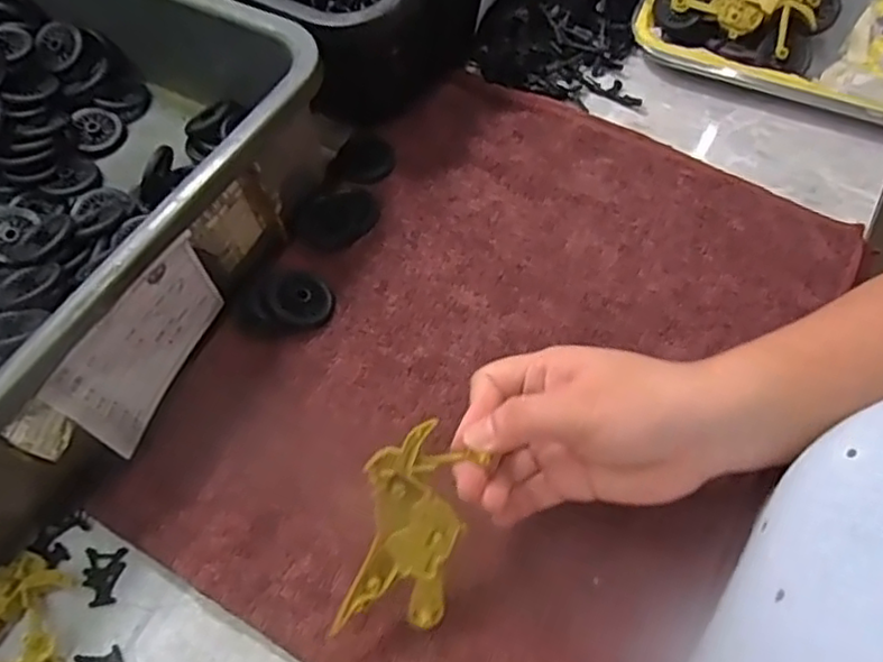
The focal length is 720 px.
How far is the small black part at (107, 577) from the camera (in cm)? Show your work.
Edges: (91, 547), (91, 608)
Actual size ~ 3.1 cm
Size in pixels = 608 - 547 = 61 px
Depth = focal length * actual size / size in pixels = 720 * 3.1 / 61 = 36.6 cm
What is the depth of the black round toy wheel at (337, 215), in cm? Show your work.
Edges: (294, 218), (379, 218)
Actual size ~ 5.5 cm
Size in pixels = 379 - 294 = 85 px
Depth = focal length * actual size / size in pixels = 720 * 5.5 / 85 = 46.6 cm
